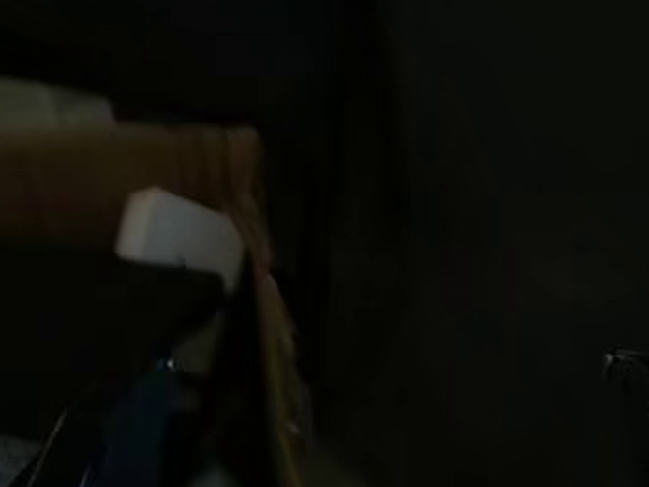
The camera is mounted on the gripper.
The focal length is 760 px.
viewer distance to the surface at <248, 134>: 0.46 m
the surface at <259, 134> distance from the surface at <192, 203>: 0.06 m
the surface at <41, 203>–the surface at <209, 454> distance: 0.20 m
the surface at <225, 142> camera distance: 0.47 m
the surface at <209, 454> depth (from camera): 0.39 m
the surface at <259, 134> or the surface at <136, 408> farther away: the surface at <259, 134>
